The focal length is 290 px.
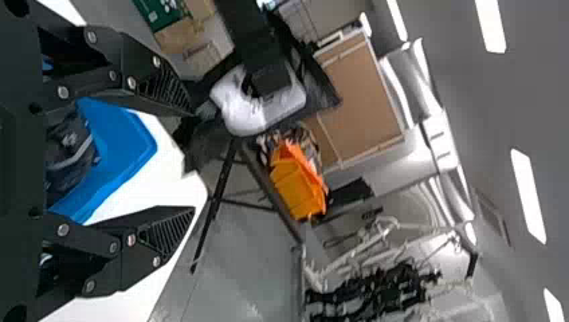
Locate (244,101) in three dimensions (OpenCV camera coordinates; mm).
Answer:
(-44, -58, 289)

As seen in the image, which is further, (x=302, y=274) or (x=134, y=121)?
(x=302, y=274)

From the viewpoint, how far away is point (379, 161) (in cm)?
493.9

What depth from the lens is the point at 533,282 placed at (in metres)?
4.32

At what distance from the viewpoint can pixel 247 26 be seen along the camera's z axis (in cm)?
26.2

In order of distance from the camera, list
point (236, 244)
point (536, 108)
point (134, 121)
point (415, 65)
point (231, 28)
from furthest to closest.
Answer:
point (415, 65) → point (536, 108) → point (236, 244) → point (134, 121) → point (231, 28)

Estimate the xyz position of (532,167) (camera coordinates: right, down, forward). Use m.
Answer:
(2.591, 0.080, 3.079)

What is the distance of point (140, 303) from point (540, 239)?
4.52 m

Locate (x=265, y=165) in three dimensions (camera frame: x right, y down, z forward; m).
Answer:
(-0.112, 0.029, 1.367)

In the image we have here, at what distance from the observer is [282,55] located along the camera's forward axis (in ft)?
0.90

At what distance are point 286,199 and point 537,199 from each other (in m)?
3.34

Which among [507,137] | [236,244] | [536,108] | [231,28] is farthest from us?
[507,137]

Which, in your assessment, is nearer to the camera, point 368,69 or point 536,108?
point 536,108

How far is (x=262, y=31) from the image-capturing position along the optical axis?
26.3cm

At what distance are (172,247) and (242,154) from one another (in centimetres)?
109.6

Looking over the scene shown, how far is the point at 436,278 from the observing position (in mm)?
2651

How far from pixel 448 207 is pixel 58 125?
5.59 meters

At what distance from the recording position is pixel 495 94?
311.6cm

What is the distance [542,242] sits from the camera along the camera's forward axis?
347.8 centimetres

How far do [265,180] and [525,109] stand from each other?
2844mm

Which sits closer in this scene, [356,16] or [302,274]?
[302,274]

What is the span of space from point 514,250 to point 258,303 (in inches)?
169.33

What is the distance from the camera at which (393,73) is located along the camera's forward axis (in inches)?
161.34
